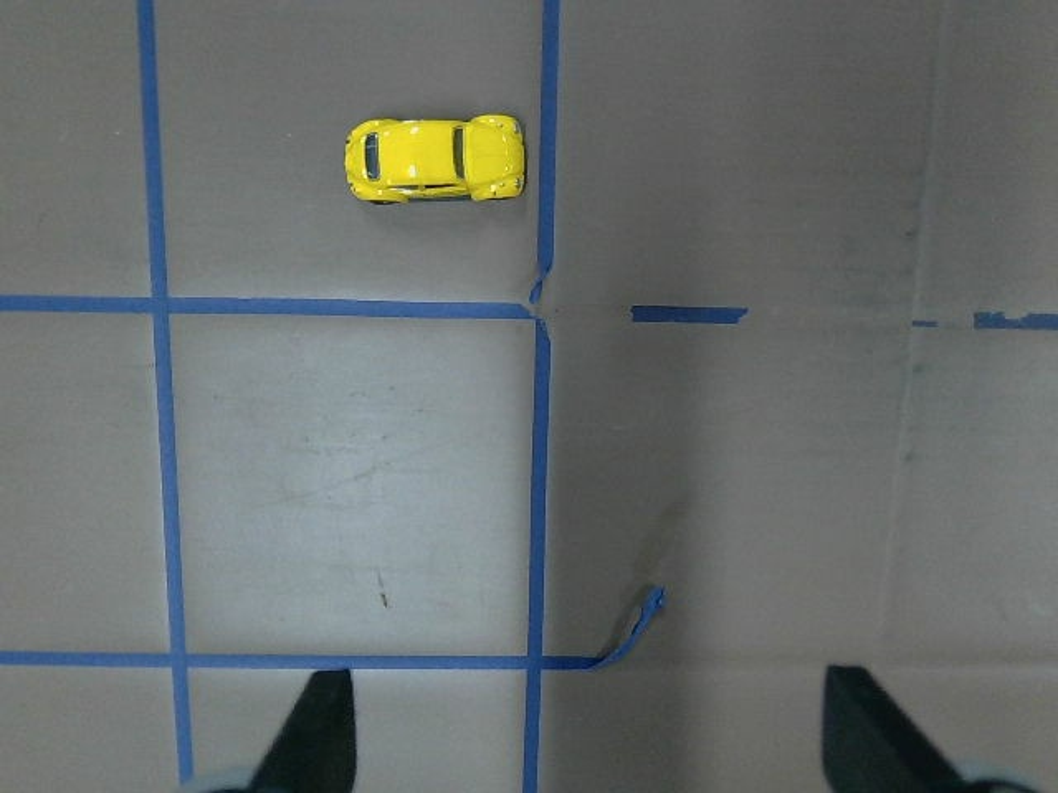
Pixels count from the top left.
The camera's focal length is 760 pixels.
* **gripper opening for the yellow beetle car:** 4.2 cm.
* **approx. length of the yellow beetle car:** 10.4 cm.
